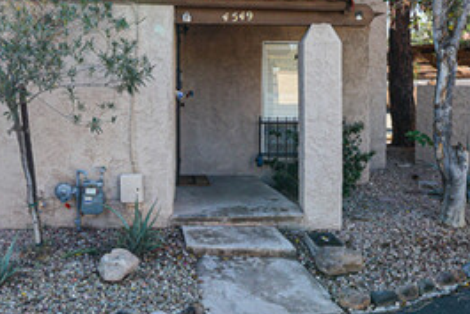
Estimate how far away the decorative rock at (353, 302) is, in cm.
515.2
